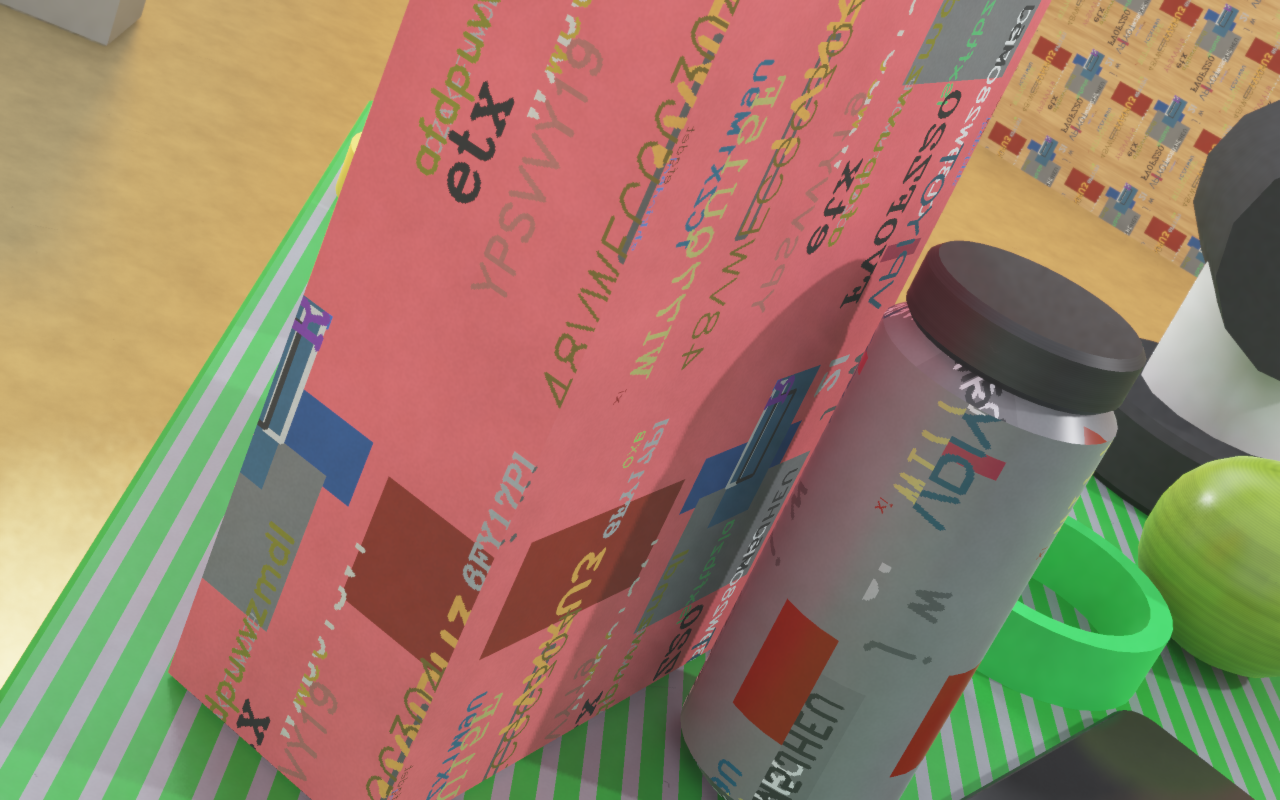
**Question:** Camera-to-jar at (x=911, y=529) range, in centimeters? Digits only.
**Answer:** 42.0

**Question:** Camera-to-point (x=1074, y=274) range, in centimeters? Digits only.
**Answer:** 338.3

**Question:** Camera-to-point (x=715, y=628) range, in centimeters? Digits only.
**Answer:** 51.6

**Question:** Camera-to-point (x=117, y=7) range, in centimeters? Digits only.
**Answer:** 245.2

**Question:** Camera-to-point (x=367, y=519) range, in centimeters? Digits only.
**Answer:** 38.2

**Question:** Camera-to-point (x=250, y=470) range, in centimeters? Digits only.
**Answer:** 39.8

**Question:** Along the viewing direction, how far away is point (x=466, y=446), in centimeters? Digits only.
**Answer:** 36.5

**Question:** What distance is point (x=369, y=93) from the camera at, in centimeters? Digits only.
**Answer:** 273.0

